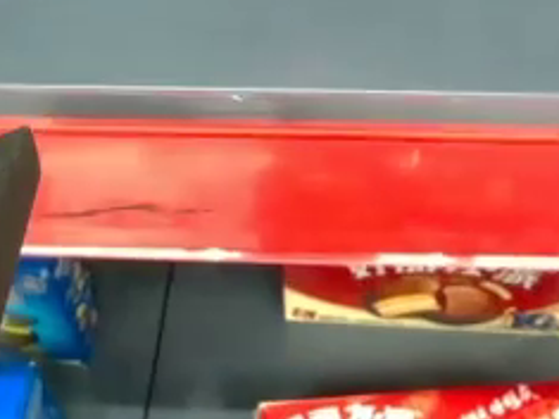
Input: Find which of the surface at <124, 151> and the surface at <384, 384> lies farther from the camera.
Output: surface at <384, 384>
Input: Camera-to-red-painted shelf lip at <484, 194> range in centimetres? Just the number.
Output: 19.5
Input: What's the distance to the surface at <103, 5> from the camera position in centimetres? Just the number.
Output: 22.0
